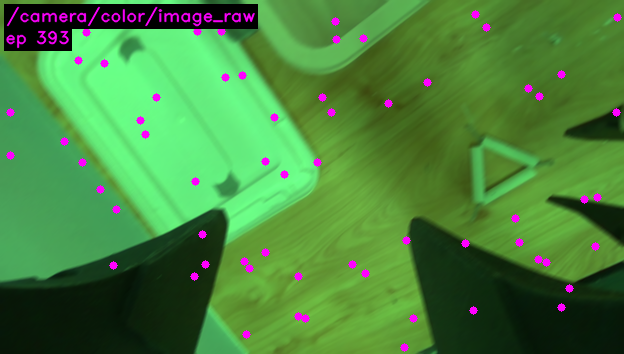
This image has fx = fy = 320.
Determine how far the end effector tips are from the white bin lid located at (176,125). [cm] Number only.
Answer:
27.7
